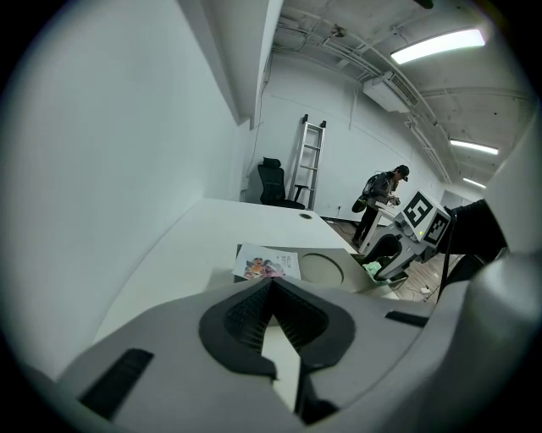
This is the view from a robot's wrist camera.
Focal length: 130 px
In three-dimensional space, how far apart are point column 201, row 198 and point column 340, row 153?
around 260.6 centimeters

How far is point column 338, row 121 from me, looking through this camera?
around 197.6 centimeters

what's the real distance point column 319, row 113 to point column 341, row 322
around 279.7 centimeters

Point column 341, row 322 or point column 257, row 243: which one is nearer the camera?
point column 341, row 322

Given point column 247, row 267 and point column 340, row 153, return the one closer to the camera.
point column 247, row 267

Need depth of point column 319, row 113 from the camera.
around 189.9 centimeters

